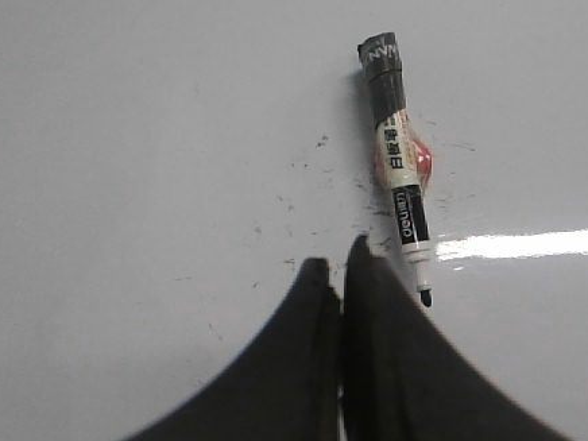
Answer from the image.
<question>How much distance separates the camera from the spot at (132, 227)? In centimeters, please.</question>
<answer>36.4 cm</answer>
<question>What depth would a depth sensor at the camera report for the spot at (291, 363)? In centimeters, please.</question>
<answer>8.6 cm</answer>
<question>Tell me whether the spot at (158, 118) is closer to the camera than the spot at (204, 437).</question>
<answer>no</answer>
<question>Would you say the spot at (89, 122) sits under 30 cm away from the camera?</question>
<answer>no</answer>
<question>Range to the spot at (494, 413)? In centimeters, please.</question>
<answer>7.3 cm</answer>
